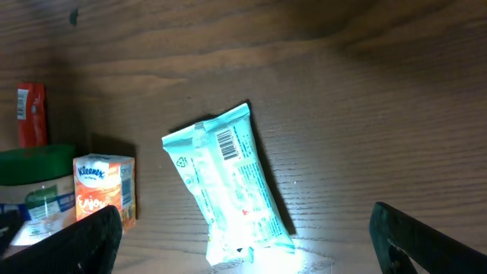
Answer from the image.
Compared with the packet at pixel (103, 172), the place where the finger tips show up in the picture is lower.
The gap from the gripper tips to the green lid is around 220 millimeters.
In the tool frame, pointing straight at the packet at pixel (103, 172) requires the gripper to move down.
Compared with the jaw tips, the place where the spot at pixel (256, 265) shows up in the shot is lower.
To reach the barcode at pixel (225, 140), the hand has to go left.
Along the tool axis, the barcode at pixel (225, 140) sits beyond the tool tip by 115 millimeters.
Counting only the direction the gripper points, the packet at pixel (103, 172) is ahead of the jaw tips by 118 millimeters.
